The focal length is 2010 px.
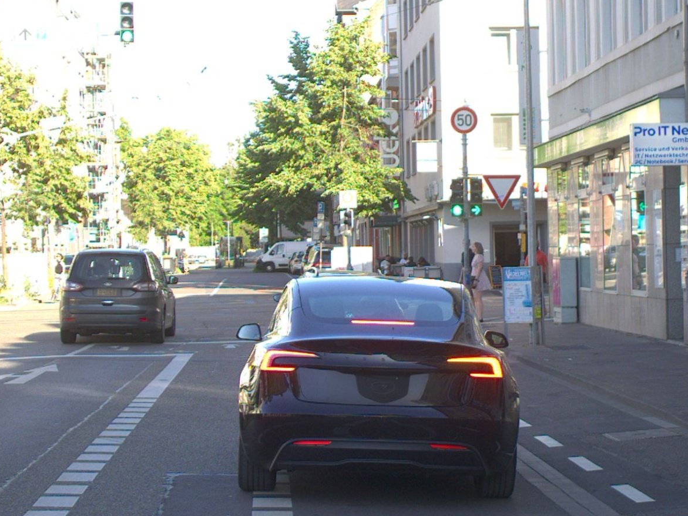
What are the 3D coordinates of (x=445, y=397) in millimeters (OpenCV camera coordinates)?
(604, 825, 11988)

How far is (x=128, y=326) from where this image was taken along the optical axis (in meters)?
35.2

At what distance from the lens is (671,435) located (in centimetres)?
1766

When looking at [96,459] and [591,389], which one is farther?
[591,389]

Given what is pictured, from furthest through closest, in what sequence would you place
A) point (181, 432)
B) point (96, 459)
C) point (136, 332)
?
point (136, 332) > point (181, 432) > point (96, 459)

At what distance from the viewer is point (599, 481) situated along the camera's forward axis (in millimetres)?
14712

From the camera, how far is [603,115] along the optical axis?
38512mm

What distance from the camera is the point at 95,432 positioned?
18.2m

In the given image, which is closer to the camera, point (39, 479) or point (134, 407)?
point (39, 479)

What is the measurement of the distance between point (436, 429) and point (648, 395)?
30.7ft

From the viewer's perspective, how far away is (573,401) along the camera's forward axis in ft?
72.3

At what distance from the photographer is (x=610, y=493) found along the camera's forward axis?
13.7 metres

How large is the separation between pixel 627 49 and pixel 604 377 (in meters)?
13.7

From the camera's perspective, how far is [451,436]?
12.2 m

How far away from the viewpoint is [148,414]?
20.7 meters

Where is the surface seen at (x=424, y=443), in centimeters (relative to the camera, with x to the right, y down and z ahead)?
(49, 112, 1222)

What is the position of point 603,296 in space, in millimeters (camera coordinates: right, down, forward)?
(5169, 762, 40090)

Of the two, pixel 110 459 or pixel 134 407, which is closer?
pixel 110 459

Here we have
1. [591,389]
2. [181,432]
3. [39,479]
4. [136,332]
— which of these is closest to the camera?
[39,479]

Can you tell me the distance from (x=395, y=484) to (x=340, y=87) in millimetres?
63228

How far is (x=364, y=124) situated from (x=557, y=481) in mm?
62194

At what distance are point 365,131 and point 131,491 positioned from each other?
63246 mm

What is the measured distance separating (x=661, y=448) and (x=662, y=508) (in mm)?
3620
